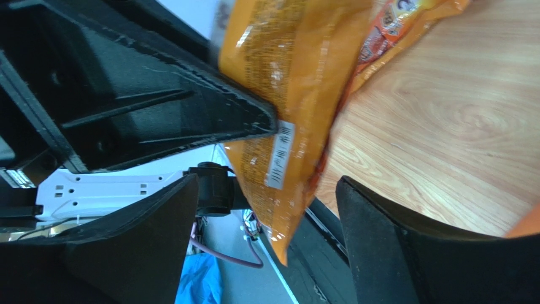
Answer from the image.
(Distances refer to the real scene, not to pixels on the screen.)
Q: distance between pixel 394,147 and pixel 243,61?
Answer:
About 24.0 cm apart.
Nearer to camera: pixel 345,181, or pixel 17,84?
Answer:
pixel 17,84
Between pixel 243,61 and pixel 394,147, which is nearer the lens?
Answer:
Pixel 243,61, I think.
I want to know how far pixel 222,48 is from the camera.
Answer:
The camera is 10.2 cm from pixel 222,48.
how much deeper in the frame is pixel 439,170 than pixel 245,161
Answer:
Something like 12.4 cm.
